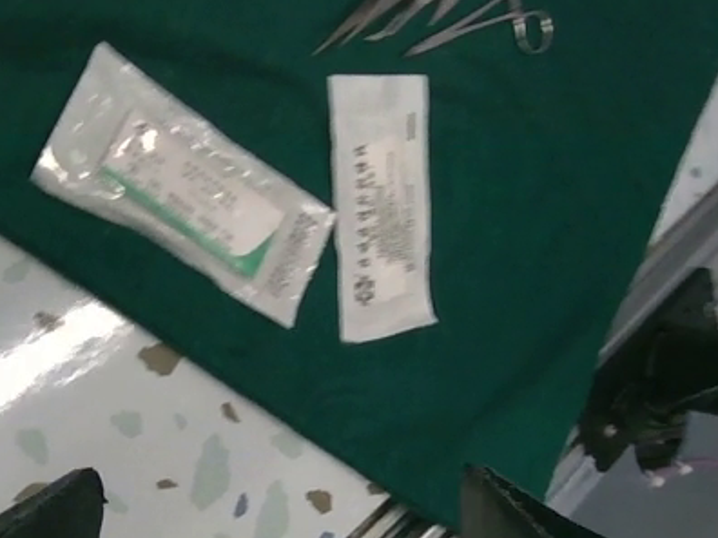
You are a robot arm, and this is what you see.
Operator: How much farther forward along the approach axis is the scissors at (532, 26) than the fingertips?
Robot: 13.4 in
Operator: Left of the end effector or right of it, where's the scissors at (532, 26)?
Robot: Right
